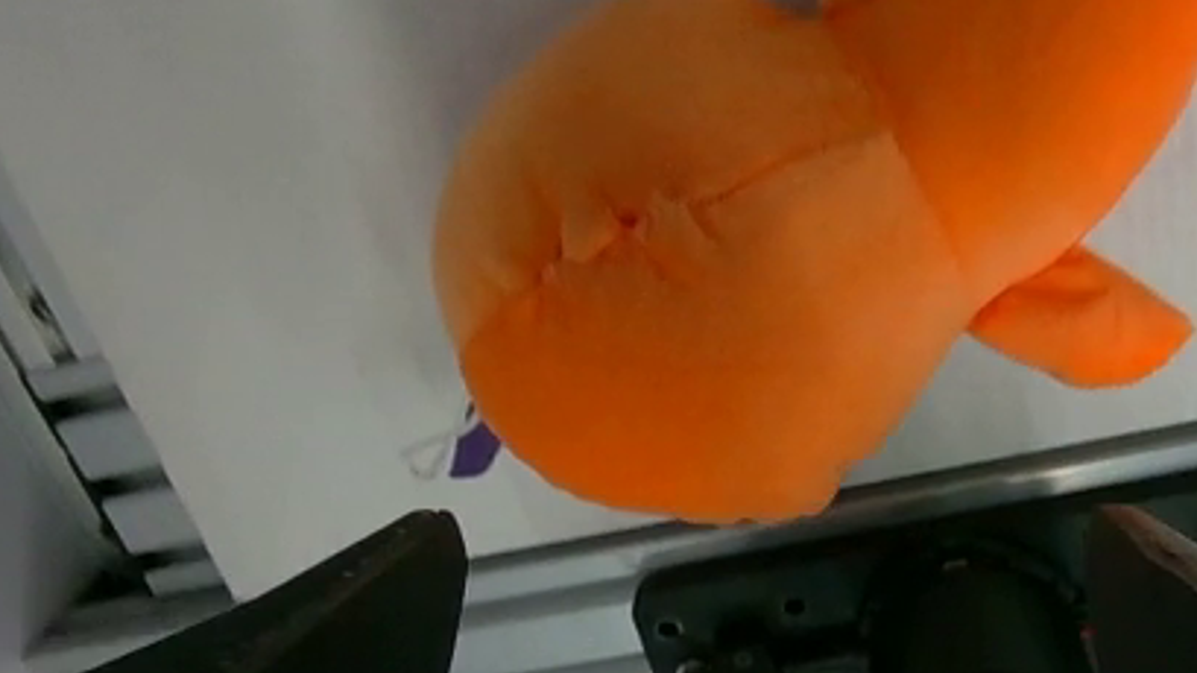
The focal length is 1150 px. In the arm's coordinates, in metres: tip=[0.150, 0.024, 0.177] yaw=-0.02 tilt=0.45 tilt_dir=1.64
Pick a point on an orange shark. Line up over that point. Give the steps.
Orange shark: pixel (730, 220)
Spot straight below the gripper: (790, 345)
Offset right in the picture ~ -0.010 m
Offset up in the picture ~ 0.023 m
Picture right, in the arm's axes = (cos(yaw), sin(yaw)) = (cos(-0.02), sin(-0.02)) = (1.000, -0.020)
Picture up, in the arm's axes = (-sin(yaw), cos(yaw)) = (0.020, 1.000)
Move = offset right * picture right + offset up * picture up = -0.010 * (1.000, -0.020) + 0.023 * (0.020, 1.000) = (-0.010, 0.023) m
Goal = tip + move = (0.150, 0.024) + (-0.010, 0.023) = (0.140, 0.047) m
Length of the move = sqrt((-0.010)**2 + 0.023**2) = 0.025 m
Lined up before the move (within 0.02 m)? 0.025 >= 0.02, so no
